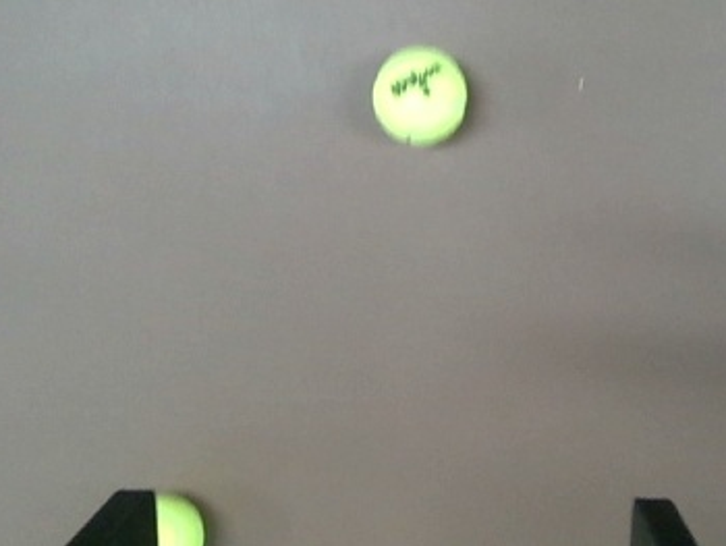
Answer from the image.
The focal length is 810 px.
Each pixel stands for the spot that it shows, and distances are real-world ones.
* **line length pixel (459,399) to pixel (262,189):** 235 mm
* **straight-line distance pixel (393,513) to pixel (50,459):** 302 mm
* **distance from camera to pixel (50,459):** 734 mm
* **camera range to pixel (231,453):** 706 mm
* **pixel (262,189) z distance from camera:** 657 mm
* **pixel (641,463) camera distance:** 651 mm
